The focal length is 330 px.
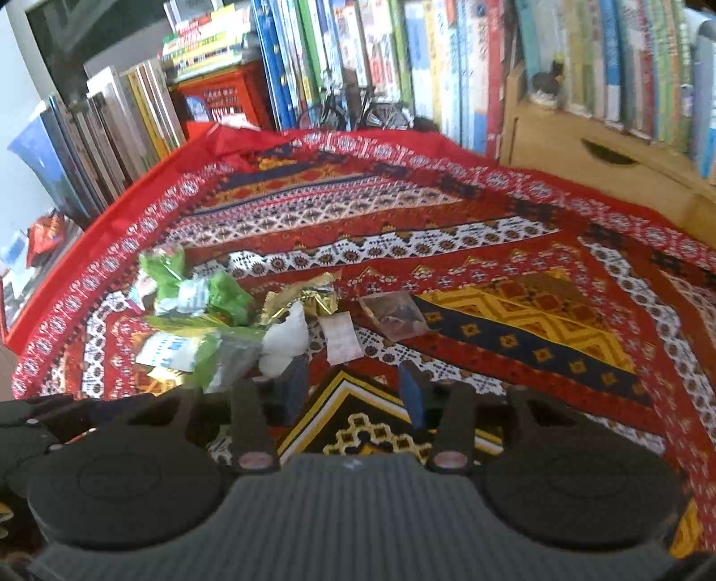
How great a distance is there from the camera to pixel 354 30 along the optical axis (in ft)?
1.13

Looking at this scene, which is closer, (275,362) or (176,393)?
(176,393)

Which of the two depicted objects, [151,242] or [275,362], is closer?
[275,362]

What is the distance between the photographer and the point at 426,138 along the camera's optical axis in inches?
16.20

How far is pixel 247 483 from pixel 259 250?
31.4cm

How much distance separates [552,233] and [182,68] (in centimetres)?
65.0

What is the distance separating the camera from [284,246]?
34.2cm

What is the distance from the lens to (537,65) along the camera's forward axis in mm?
279

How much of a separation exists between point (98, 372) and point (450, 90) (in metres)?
0.55

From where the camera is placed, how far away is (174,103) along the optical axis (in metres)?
0.52

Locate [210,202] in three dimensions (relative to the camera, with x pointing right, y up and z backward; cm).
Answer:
(-19.8, 11.4, -41.8)

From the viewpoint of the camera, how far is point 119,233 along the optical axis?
0.39m

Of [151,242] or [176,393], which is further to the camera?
[151,242]

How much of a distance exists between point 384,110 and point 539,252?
11.22 inches

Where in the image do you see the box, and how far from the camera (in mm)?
[595,156], 284 mm

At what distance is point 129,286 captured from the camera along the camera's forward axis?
0.34m

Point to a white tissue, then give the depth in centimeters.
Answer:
(286,339), 24.7 centimeters

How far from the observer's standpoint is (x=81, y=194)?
39.0 centimetres

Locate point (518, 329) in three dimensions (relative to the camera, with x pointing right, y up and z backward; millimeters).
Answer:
(130, -35, -243)
